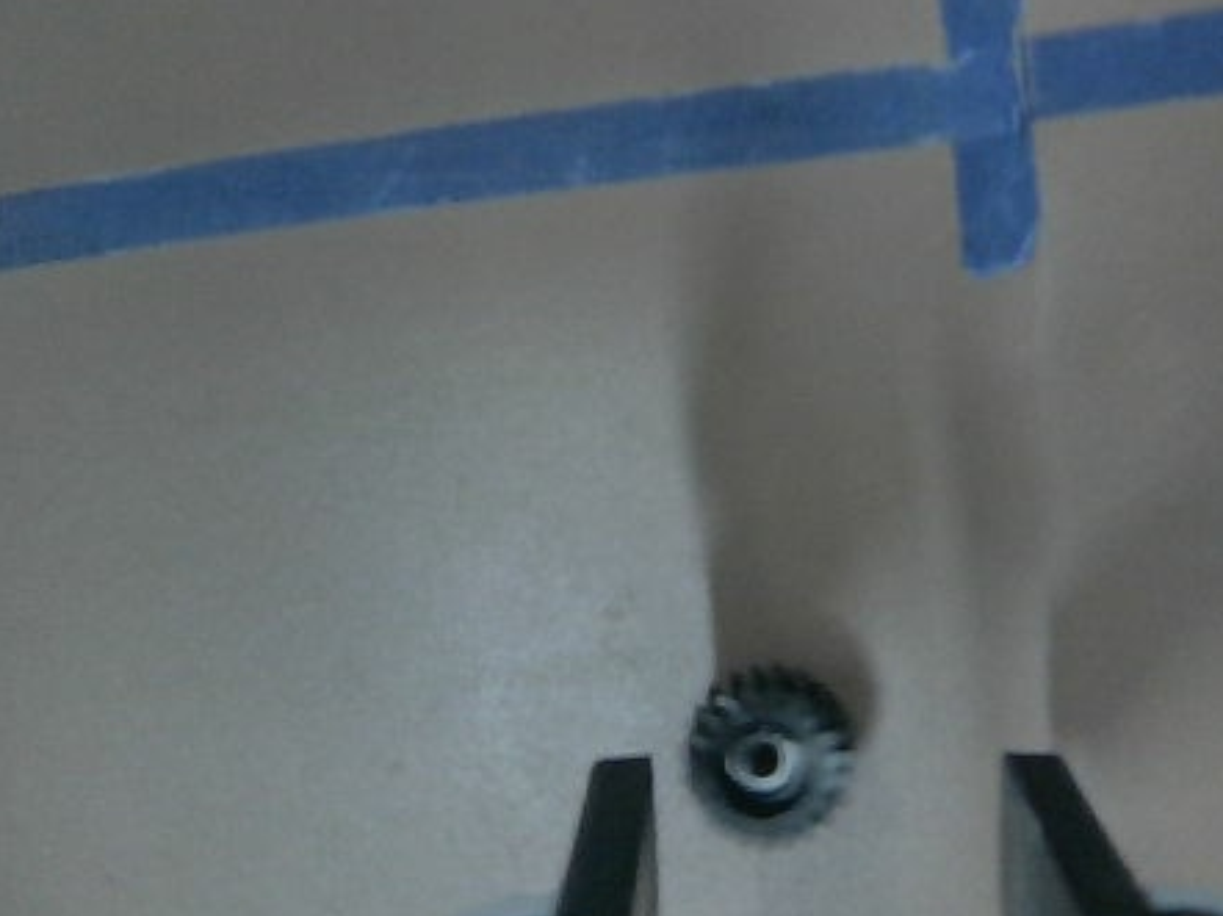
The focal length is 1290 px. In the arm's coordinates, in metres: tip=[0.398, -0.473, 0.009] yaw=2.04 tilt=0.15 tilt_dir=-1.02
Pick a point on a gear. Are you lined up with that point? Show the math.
Gear: pixel (770, 740)
Spot straight below the gripper: (834, 774)
Offset right in the image ≈ -0.009 m
Offset up in the image ≈ 0.005 m
Image right, in the arm's axes = (cos(yaw), sin(yaw)) = (cos(2.04), sin(2.04)) = (-0.452, 0.892)
Image up, in the arm's axes = (-sin(yaw), cos(yaw)) = (-0.892, -0.452)
Move = offset right · image right + offset up · image up = -0.009 · (-0.452, 0.892) + 0.005 · (-0.892, -0.452) = (0.000, -0.010) m
Goal = tip + move = (0.398, -0.473) + (0.000, -0.010) = (0.398, -0.483) m
Distance to move = √(0.000² + (-0.010)²) = 0.010 m
Lined up (within 0.02 m)? 0.010 < 0.02, so yes
